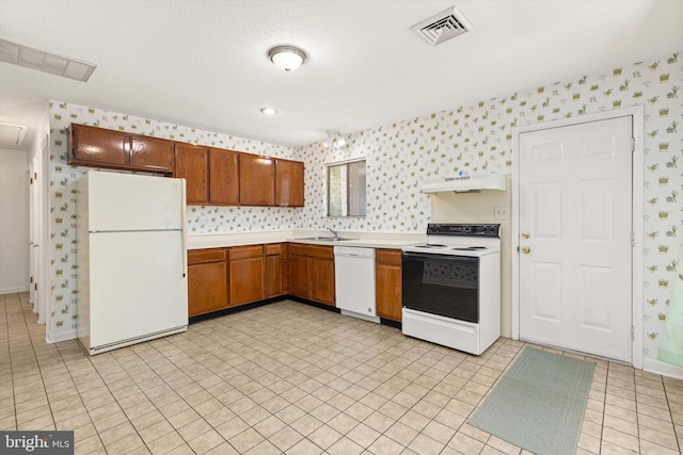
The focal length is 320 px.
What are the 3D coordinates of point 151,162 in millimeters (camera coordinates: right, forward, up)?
(-2178, 3678, 744)

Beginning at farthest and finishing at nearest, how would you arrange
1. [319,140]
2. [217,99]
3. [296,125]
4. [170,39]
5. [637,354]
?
[319,140] > [296,125] > [217,99] > [637,354] > [170,39]

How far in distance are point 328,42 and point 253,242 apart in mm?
2875

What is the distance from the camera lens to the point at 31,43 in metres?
2.19

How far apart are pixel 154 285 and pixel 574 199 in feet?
13.3

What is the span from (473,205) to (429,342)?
1.49 metres

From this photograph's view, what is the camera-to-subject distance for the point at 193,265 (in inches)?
147

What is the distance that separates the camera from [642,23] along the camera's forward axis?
2.04m

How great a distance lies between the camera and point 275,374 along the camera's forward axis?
8.35ft

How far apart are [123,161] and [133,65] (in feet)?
4.34

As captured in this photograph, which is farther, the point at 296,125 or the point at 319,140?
the point at 319,140

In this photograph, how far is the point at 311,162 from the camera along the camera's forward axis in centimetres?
530

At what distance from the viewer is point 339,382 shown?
242 cm

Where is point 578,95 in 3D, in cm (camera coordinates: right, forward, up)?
(208, 282, 116)

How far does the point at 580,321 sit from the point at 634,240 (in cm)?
81

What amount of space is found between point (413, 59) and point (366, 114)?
1.35 metres

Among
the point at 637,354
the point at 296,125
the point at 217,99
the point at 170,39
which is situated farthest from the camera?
the point at 296,125

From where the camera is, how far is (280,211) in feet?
17.8

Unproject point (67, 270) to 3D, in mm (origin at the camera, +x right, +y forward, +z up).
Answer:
(-2863, 3365, -447)

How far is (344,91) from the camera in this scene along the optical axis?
307 centimetres

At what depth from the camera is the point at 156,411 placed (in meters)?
2.07

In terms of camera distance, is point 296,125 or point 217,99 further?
point 296,125

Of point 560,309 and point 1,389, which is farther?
point 560,309
